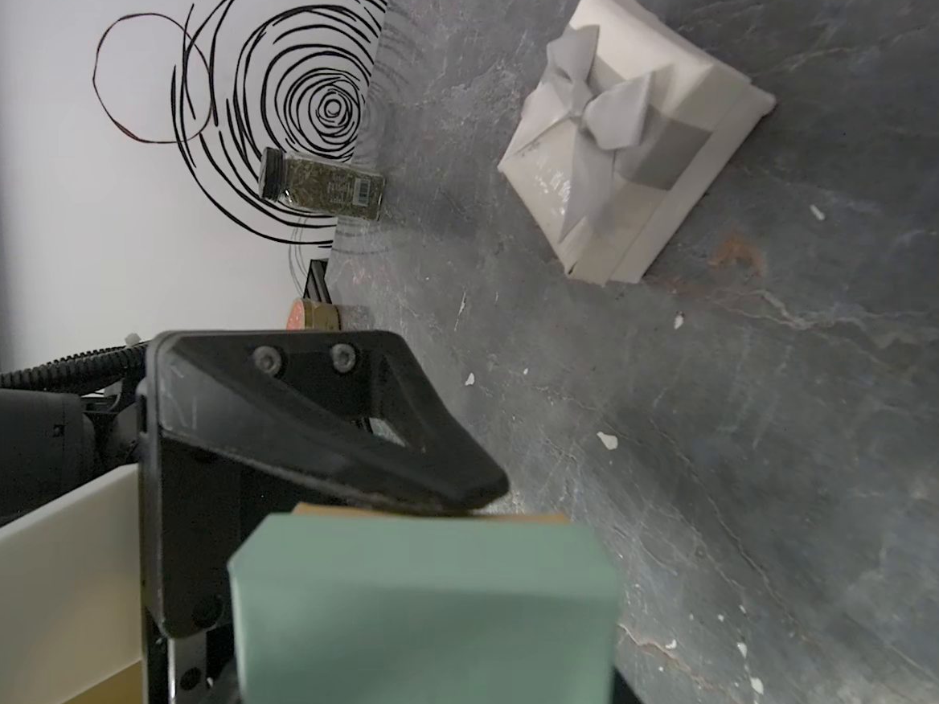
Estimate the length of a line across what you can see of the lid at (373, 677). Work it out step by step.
Real size: about 4.8 cm
Endpoints: (239, 677), (613, 677)
Size in pixels = 613 - 239 = 374 px
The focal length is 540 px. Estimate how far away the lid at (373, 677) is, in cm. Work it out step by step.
Depth = focal length * real size / size in pixels = 540 * 4.8 / 374 = 6.9 cm
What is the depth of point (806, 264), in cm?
15.8
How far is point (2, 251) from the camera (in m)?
0.60
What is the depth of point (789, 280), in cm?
16.3
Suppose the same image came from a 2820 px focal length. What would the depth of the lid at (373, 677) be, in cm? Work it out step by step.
Depth = focal length * real size / size in pixels = 2820 * 4.8 / 374 = 36.2 cm
